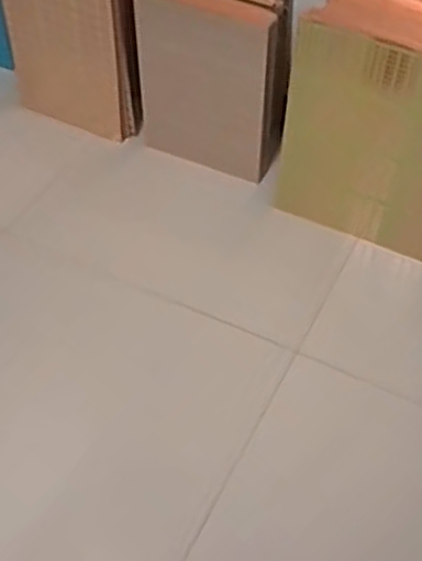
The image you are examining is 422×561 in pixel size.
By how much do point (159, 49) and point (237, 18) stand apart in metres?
0.246

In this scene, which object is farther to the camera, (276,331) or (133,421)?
(276,331)

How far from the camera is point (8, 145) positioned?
206.5cm

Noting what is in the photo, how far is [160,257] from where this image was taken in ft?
6.467

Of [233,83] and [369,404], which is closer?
[369,404]

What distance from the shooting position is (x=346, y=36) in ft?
4.591

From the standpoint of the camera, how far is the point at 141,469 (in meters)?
1.447

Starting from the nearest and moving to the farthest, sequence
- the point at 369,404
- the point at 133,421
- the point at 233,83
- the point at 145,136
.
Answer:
the point at 369,404, the point at 133,421, the point at 233,83, the point at 145,136

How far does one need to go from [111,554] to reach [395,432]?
25.39 inches

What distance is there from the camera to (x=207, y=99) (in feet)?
5.703

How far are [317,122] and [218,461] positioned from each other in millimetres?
827

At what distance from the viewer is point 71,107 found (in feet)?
6.321

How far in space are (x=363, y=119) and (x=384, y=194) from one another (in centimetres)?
18.5

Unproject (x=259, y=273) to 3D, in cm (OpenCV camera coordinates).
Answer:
(13.8, -1.8, 182.3)

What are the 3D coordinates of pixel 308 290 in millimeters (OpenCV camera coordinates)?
(259, 27, 1725)

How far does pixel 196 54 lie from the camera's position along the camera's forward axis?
1.674 meters

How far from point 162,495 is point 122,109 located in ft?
3.444

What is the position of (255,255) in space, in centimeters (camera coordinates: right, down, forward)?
(12.6, -7.0, 183.0)

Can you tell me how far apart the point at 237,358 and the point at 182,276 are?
49.8 cm

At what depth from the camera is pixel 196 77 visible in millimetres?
1719

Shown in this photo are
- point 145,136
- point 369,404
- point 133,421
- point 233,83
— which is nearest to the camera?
point 369,404

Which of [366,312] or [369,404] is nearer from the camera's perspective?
[369,404]

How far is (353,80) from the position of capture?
4.761 ft
